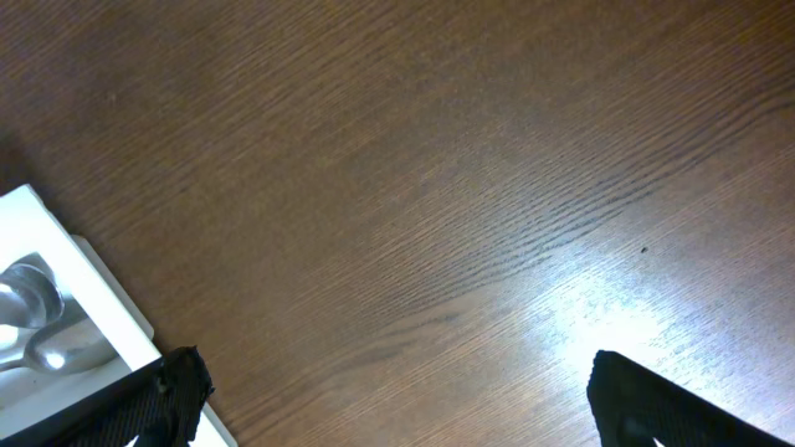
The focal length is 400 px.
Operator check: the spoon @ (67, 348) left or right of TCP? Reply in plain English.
I'm going with left.
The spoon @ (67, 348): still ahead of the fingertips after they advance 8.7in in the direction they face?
no
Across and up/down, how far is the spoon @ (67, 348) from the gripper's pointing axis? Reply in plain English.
It's 8.0in to the left and 4.1in down.
